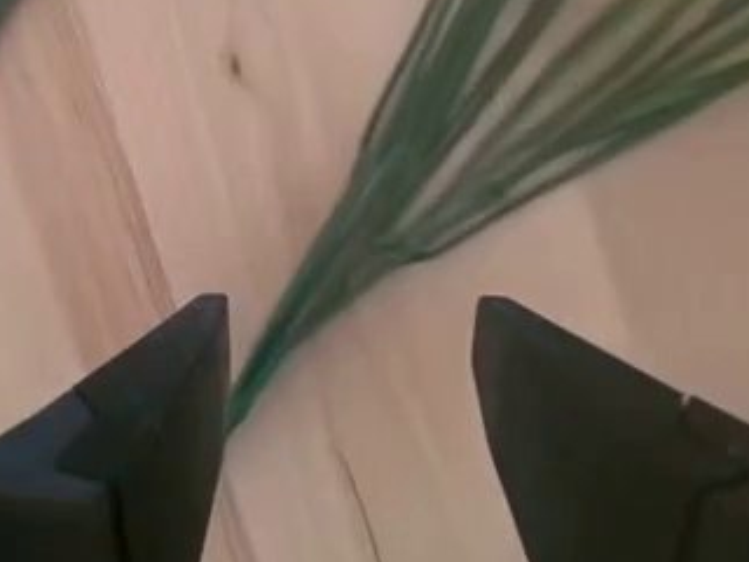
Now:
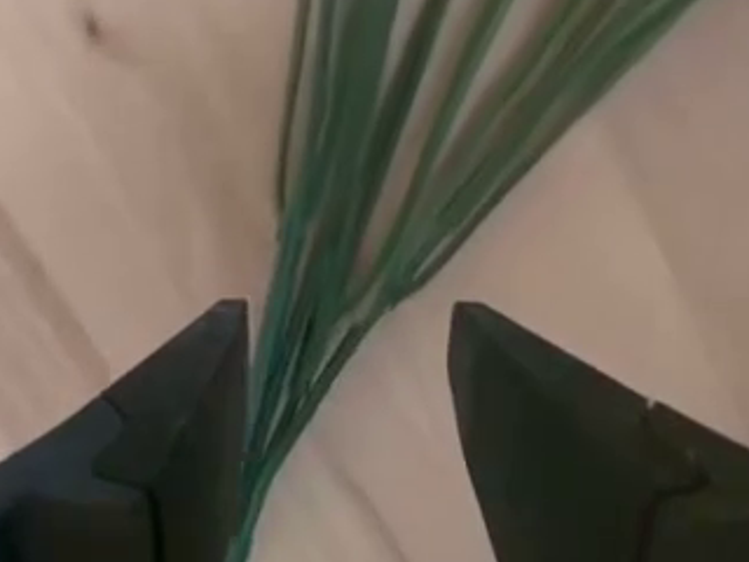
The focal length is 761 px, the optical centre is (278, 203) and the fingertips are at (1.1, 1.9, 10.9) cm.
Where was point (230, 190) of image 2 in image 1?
[303, 200]
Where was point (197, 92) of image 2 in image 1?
[296, 126]
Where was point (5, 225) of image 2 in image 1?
[131, 191]
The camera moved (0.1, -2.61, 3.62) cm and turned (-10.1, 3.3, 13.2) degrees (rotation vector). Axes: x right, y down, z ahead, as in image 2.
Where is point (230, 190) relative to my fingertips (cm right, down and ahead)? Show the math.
Match in image 1: (303, 200)
Lens distortion: small
Without the rotation = (303, 200) rotated by (10.1, -3.3, -13.2) degrees = (243, 65)
Parallax in y = 65 − 190 = -125 px
Pixels from centre = 65 − 203 = -138 px
Depth = (focal length × move down − pixels from centre × move ahead) ÷ parallax = (761 × (-2.61) − (-138) × 3.62) ÷ (-125) = (-1986.21 − (-499.56)) ÷ (-125) = -1486.65 ÷ (-125) = 11.9 cm
Right of the camera = (x − centre x) × depth ÷ focal length = (230 − 278) × 11.9 ÷ 761 = -0.8 cm
Down from the camera = (y − centre y) × depth ÷ focal length = (190 − 203) × 11.9 ÷ 761 = -0.2 cm
Offset = (right, down, depth) − fingertips = (-0.8, -0.2, 11.9) − (1.1, 1.9, 10.9) = (-1.9, -2.1, 1.0) cm
Would closing now pinch that exact spot? no
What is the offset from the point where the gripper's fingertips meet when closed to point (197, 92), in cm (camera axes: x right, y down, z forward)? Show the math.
Match in image 1: (296, 126)
Lens distortion: small
Without the rotation = (296, 126) rotated by (10.1, -3.3, -13.2) degrees = (218, -9)
Parallax in y = -9 − 92 = -101 px
Pixels from centre = -9 − 203 = -212 px
Depth = (focal length × move down − pixels from centre × move ahead) ÷ parallax = (761 × (-2.61) − (-212) × 3.62) ÷ (-101) = (-1986.21 − (-767.44)) ÷ (-101) = -1218.77 ÷ (-101) = 12.1 cm
Right of the camera = (x − centre x) × depth ÷ focal length = (197 − 278) × 12.1 ÷ 761 = -1.3 cm
Down from the camera = (y − centre y) × depth ÷ focal length = (92 − 203) × 12.1 ÷ 761 = -1.8 cm
Offset = (right, down, depth) − fingertips = (-1.3, -1.8, 12.1) − (1.1, 1.9, 10.9) = (-2.4, -3.7, 1.2) cm
Would closing now pinch that exact spot? no
